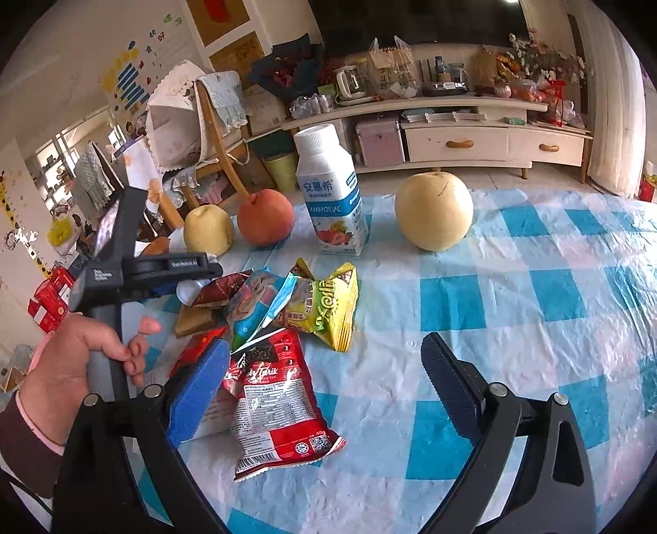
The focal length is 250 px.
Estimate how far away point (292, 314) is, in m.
0.199
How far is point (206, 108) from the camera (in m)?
0.989
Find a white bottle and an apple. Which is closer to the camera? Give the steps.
White bottle: at (327, 178), depth ≈ 21.5 cm
Apple: at (208, 230), depth ≈ 32.0 cm
Depths: 21.5 < 32.0
Closer to the camera: white bottle
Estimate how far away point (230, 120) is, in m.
1.129
